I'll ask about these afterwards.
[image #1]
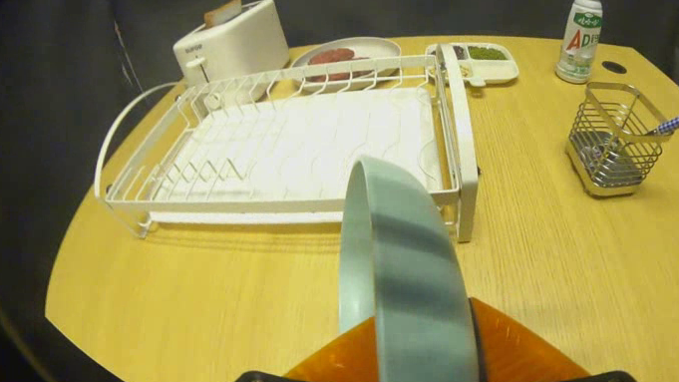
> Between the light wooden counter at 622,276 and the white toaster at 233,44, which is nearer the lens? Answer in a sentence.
The light wooden counter is closer.
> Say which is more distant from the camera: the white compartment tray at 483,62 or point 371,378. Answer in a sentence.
That's the white compartment tray at 483,62.
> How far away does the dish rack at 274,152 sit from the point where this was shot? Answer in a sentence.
That's 411 millimetres.
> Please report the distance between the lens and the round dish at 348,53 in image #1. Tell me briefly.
Somewhere near 577 millimetres.
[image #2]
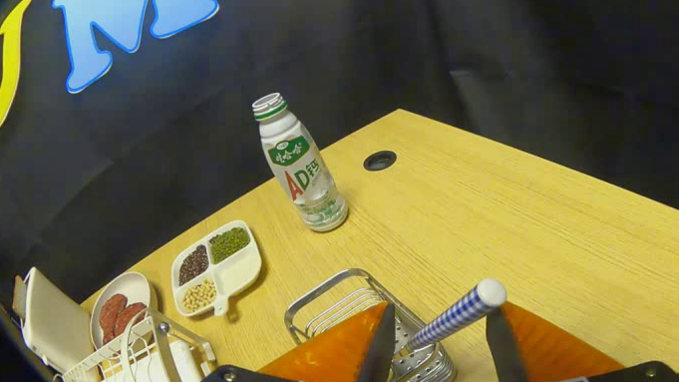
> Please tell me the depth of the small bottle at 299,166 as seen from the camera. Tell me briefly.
Close to 355 millimetres.
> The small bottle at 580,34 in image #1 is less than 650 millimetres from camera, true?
yes
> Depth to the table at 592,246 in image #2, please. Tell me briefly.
233 millimetres.
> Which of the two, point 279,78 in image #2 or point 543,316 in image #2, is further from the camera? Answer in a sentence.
Point 279,78 in image #2, it's more distant.
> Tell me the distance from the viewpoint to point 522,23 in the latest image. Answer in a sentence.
The depth is 551 millimetres.
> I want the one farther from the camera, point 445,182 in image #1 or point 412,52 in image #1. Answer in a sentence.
It's point 412,52 in image #1.
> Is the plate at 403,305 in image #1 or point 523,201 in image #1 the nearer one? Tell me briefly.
The plate at 403,305 in image #1, I think.
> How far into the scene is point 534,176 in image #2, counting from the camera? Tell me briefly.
Somewhere near 350 millimetres.
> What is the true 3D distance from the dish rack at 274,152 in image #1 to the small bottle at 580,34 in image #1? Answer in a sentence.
My estimate is 484 millimetres.
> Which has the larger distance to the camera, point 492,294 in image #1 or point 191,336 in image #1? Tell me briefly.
Looks like point 191,336 in image #1.
